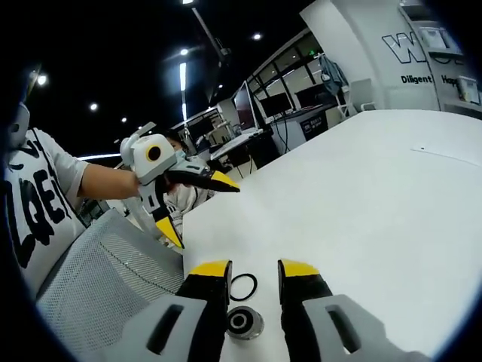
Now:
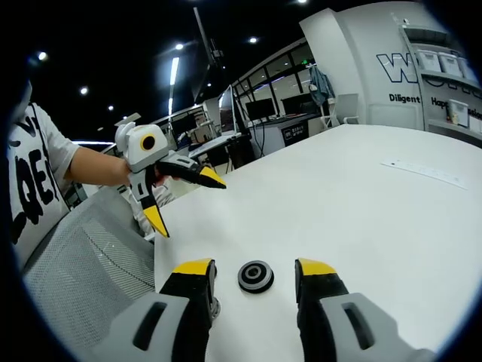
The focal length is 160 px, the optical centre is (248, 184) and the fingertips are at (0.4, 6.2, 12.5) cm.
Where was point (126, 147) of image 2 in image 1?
[132, 160]
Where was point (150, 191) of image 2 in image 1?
[161, 202]
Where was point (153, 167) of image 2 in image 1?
[163, 177]
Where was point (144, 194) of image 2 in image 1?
[155, 206]
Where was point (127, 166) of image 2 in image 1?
[136, 179]
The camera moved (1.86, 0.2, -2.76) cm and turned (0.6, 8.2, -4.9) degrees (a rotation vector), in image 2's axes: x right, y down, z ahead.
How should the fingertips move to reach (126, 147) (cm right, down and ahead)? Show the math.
Same point in image 1: (132, 160)
Lens distortion: too large to triangulate
Depth by eye ≈ 19.9 cm
Right of the camera ≈ -20.0 cm
Down from the camera ≈ -6.1 cm
Offset = (right, down, depth) - fingertips = (-20.0, -6.1, 19.9) - (0.4, 6.2, 12.5) = (-20.4, -12.3, 7.4) cm
Would the fingertips close on that exact spot? no
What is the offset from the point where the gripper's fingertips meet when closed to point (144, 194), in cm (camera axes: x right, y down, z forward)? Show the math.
Same point in image 1: (155, 206)
Lens distortion: too large to triangulate
Depth by eye ≈ 19.7 cm
Right of the camera ≈ -15.3 cm
Down from the camera ≈ 1.5 cm
Offset = (right, down, depth) - fingertips = (-15.3, 1.5, 19.7) - (0.4, 6.2, 12.5) = (-15.7, -4.7, 7.2) cm
Would the fingertips close on that exact spot? no
